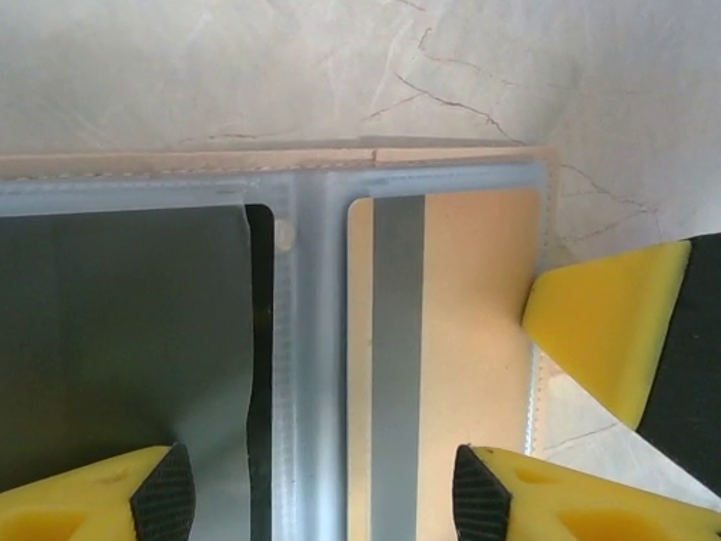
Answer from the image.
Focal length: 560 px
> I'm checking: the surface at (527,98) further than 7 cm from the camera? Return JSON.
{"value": true}
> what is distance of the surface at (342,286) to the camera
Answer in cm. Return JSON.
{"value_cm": 11.2}
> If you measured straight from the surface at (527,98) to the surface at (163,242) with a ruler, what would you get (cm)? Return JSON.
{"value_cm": 9.2}
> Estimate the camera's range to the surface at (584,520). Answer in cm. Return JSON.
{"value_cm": 7.2}
